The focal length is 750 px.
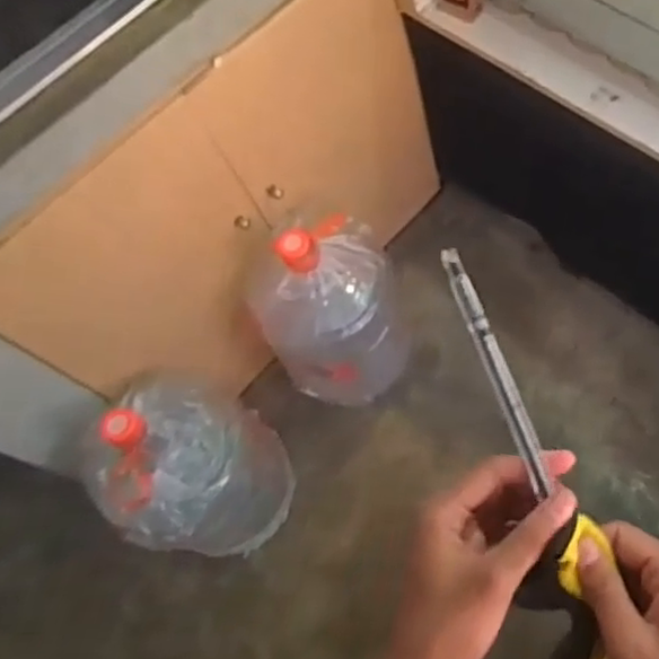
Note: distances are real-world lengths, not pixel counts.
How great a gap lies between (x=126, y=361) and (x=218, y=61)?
57.8cm

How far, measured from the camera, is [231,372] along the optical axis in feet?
5.608

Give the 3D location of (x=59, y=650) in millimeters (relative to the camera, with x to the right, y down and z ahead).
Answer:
(-529, 665, 1781)

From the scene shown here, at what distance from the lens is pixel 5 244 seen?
3.892ft

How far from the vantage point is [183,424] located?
4.574ft

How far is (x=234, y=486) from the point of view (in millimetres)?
1443

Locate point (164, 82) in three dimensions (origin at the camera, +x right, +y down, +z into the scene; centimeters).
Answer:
(-22.8, -36.6, 119.2)

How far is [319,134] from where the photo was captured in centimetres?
150.2

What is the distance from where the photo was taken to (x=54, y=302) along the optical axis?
4.348 feet

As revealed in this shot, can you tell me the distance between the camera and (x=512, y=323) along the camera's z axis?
1717 mm

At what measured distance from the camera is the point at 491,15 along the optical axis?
1.328 metres

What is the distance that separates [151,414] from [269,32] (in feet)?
2.165

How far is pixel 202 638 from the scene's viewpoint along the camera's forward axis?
1713mm

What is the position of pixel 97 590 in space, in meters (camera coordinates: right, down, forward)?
(-0.453, 0.543, 1.764)

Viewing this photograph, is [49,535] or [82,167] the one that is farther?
[49,535]

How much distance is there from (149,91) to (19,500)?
1100 mm

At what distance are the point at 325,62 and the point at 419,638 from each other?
118.7cm

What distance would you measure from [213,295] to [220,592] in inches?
25.33

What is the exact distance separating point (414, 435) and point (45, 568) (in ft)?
2.747
